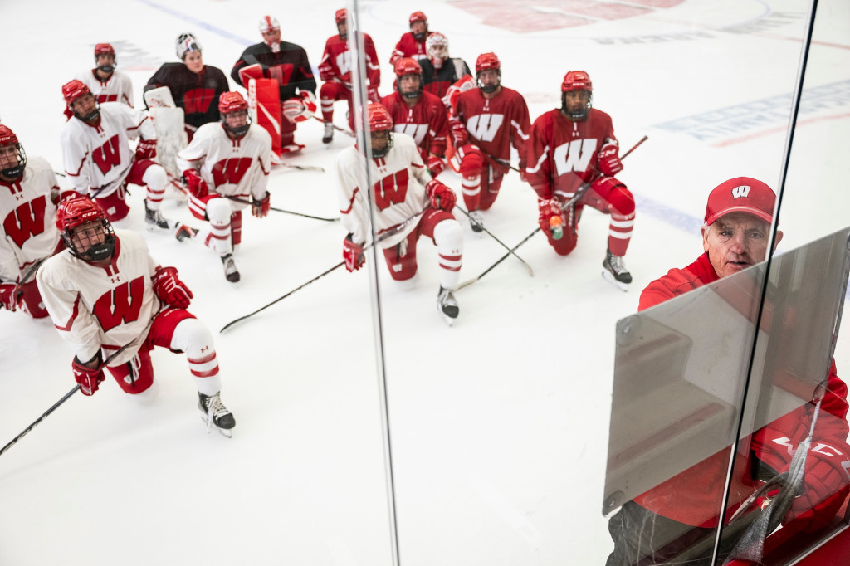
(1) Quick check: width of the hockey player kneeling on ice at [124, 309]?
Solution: 0.61 meters
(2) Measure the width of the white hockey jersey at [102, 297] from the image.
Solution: 0.53 meters
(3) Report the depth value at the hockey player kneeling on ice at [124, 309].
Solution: 4.73 meters
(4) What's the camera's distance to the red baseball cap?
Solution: 2.80 meters
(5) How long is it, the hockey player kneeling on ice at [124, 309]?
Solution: 1.23 meters
